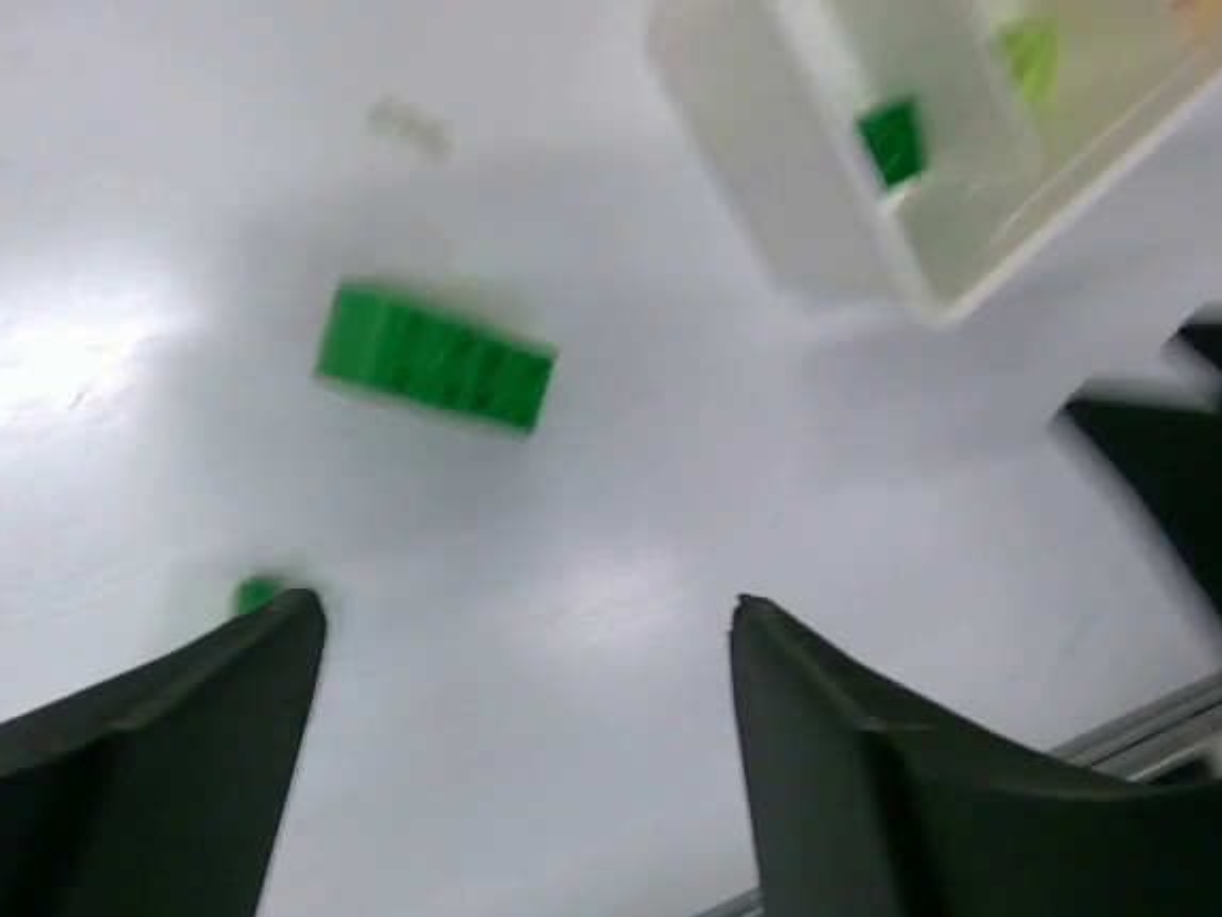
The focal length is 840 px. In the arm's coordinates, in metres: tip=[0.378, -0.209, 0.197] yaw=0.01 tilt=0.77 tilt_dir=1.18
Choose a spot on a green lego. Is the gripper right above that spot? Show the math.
Green lego: pixel (397, 346)
Where the gripper would land: (359, 476)
Offset right in the image ≈ 0.004 m
Offset up in the image ≈ 0.048 m
Image right, in the arm's axes = (cos(yaw), sin(yaw)) = (cos(0.01), sin(0.01)) = (1.000, 0.010)
Image up, in the arm's axes = (-sin(yaw), cos(yaw)) = (-0.010, 1.000)
Move = offset right × image right + offset up × image up = 0.004 × (1.000, 0.010) + 0.048 × (-0.010, 1.000) = (0.004, 0.048) m
New position = tip + move = (0.378, -0.209) + (0.004, 0.048) = (0.382, -0.161) m
Distance to move = √(0.004² + 0.048²) = 0.048 m
Lined up (within 0.02 m)? 0.048 ≥ 0.02, so no
